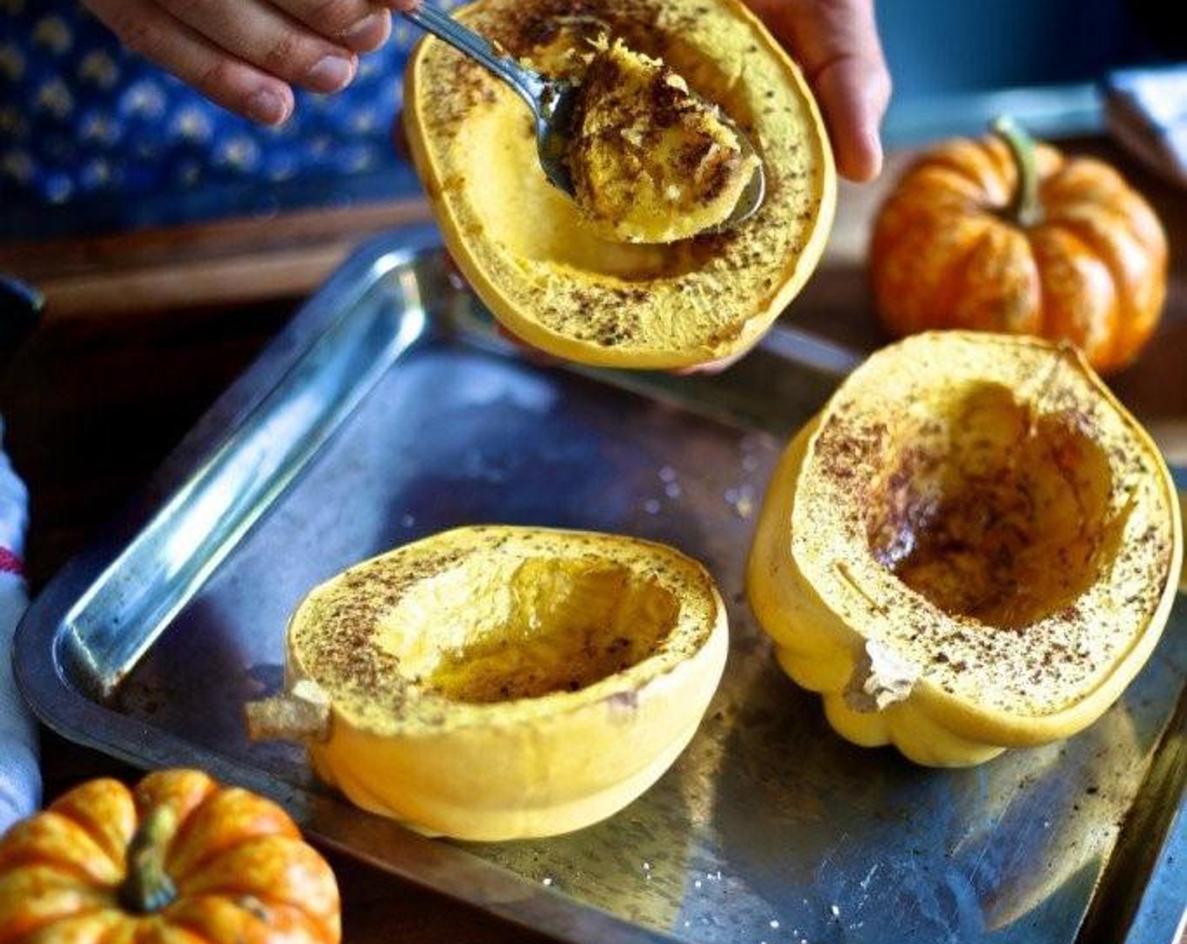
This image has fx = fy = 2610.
**Question:** Please compute the straight-line distance between the pumpkin stem at 150,863 and the yellow squash half at 502,676.
[1] 9 cm
[2] 15 cm
**Answer:** 2

**Question:** Tell me the actual length of the yellow squash half at 502,676.
[1] 47 cm
[2] 89 cm
[3] 13 cm
[4] 25 cm
**Answer:** 3

**Question:** Roughly how long would you say the orange mini pumpkin at 1020,247 is?
[1] 19 cm
[2] 11 cm
**Answer:** 2

**Question:** Which object, the pumpkin stem at 150,863 or the orange mini pumpkin at 1020,247, has more distance to the camera?
[1] the pumpkin stem
[2] the orange mini pumpkin
**Answer:** 2

**Question:** At what distance from the camera does the yellow squash half at 502,676 appear?
[1] 159 cm
[2] 17 cm
[3] 75 cm
[4] 36 cm
**Answer:** 3

